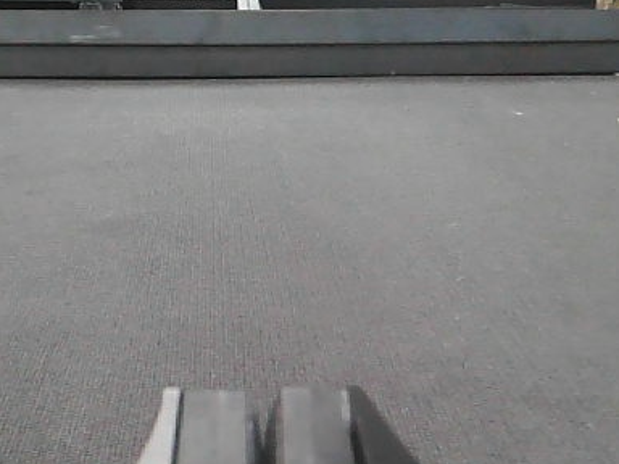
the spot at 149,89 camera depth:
920 millimeters
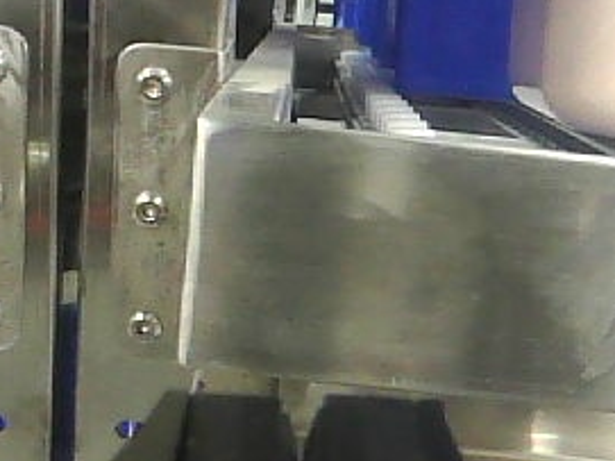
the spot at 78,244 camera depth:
428 millimeters
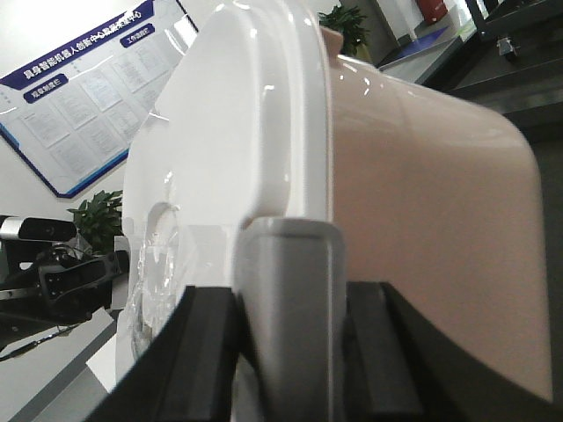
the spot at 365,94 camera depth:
157 millimeters
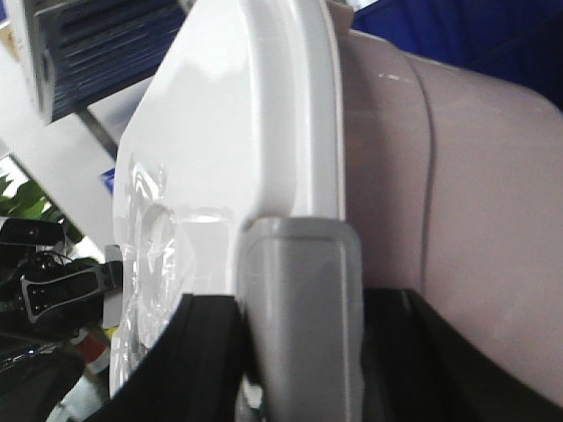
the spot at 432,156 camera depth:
154 millimeters
